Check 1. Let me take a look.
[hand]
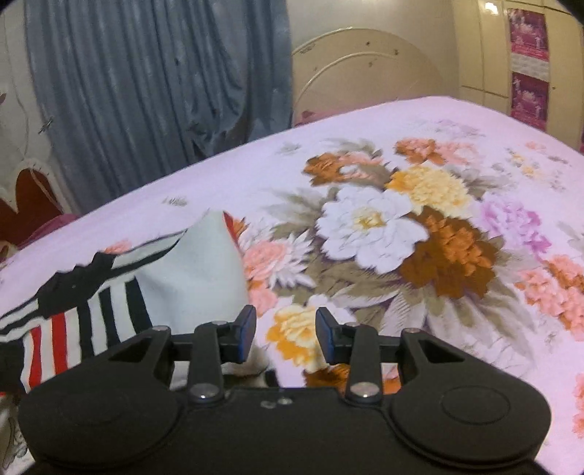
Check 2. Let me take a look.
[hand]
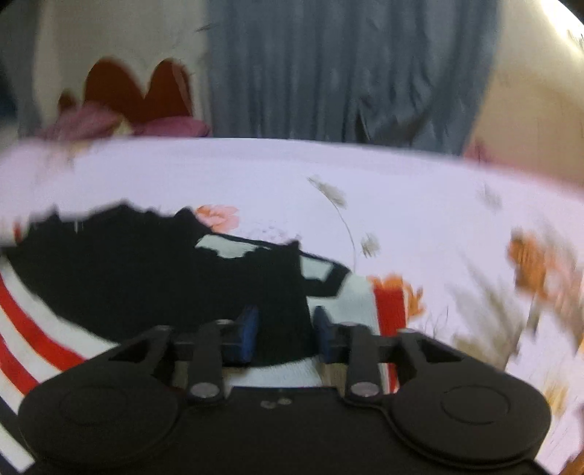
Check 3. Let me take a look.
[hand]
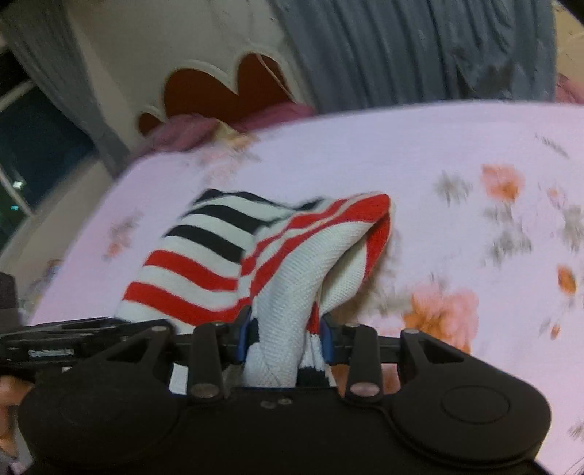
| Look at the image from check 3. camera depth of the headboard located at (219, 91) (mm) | 1499 |
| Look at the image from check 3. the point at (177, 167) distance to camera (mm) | 568 |
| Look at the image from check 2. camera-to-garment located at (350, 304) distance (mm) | 180 |
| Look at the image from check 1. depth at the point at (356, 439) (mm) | 42 |
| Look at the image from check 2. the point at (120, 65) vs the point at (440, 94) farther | point at (120, 65) |
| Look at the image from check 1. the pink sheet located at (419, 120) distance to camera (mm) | 519 |
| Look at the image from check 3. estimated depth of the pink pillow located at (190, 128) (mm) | 1323 |
